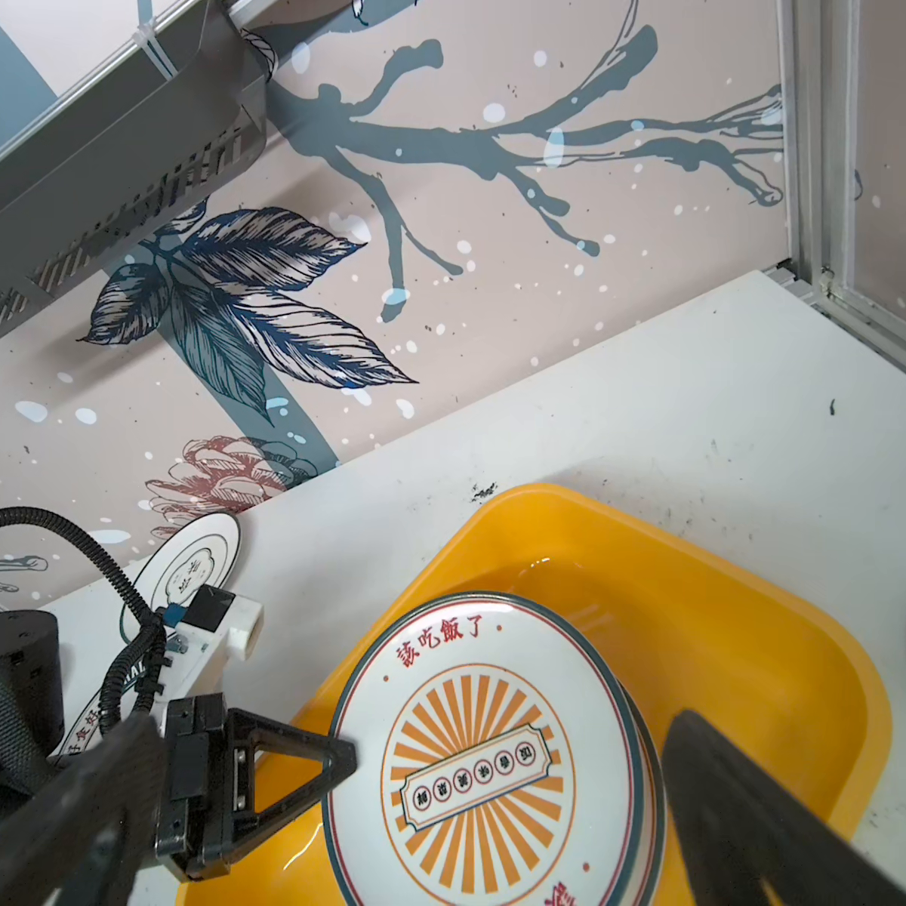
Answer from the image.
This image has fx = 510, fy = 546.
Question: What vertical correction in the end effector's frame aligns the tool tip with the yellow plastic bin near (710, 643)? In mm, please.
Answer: 152 down

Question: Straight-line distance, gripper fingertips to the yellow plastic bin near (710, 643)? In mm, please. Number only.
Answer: 290

